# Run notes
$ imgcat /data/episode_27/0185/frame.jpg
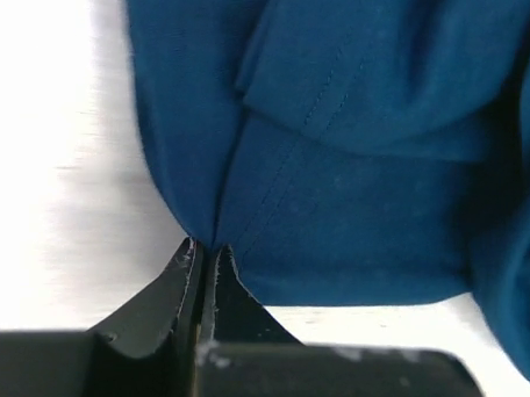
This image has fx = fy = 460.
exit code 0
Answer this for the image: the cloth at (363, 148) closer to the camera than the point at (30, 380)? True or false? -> false
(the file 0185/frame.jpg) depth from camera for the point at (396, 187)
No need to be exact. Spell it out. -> one hundred seventy-one millimetres
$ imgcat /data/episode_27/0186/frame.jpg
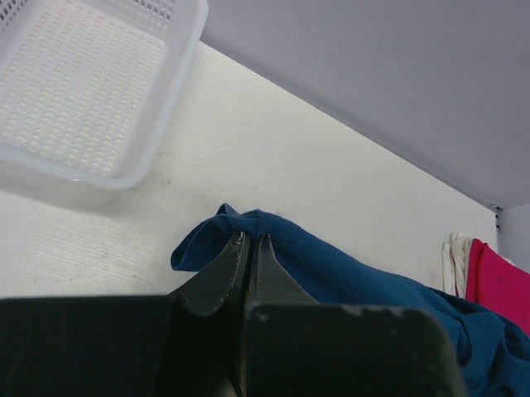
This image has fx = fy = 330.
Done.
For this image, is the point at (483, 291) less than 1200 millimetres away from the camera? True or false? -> true
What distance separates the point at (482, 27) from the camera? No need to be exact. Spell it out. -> four hundred sixty-six millimetres
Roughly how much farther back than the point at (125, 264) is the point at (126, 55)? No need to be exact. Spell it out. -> eighty millimetres
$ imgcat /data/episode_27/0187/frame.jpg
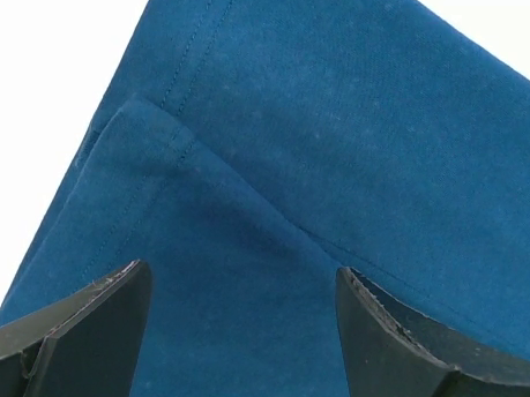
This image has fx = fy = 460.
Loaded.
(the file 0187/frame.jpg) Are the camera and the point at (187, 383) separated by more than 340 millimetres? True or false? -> false
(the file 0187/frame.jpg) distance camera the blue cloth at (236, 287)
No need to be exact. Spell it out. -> one hundred seventy-nine millimetres
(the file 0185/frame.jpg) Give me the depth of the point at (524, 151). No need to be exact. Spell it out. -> one hundred sixty-three millimetres
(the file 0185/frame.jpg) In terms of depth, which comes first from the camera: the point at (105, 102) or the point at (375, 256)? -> the point at (105, 102)
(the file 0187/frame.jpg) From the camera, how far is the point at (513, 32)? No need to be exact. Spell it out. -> one hundred eighty-six millimetres
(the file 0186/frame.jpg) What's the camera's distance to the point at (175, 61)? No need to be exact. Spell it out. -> four hundred eighty-three millimetres
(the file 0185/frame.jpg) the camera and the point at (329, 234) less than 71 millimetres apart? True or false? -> false
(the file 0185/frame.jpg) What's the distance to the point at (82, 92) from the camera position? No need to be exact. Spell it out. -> one hundred twenty-eight millimetres
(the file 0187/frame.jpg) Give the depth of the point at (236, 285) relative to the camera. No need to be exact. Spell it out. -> one hundred seventy-nine millimetres
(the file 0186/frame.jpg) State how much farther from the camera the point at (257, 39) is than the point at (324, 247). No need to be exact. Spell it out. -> three hundred ninety-six millimetres
